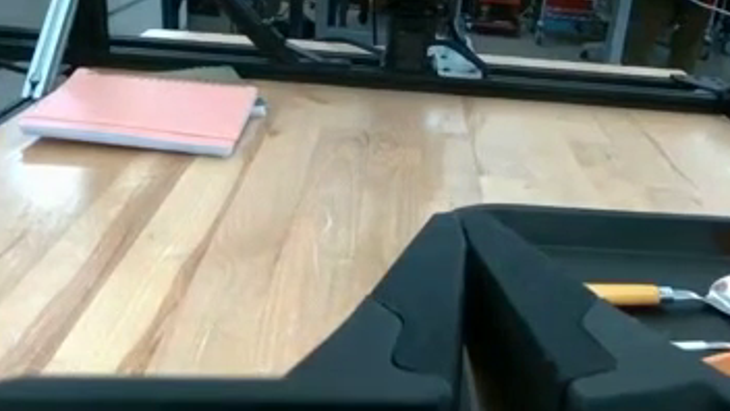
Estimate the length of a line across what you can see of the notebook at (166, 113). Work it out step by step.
Real span ≈ 18.5 cm
Opposite edges: (40, 99), (246, 122)
Apparent span = √((246 − 40)² + (122 − 99)²) = 207 px
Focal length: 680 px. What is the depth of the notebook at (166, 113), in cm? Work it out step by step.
Depth = focal length × real span / apparent span = 680 × 18.5 / 207 = 60.8 cm
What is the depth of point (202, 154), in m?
0.55
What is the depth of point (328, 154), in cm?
56.9
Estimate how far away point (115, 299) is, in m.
0.37
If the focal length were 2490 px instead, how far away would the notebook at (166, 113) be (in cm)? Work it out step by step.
Depth = focal length × real span / apparent span = 2490 × 18.5 / 207 = 222.5 cm
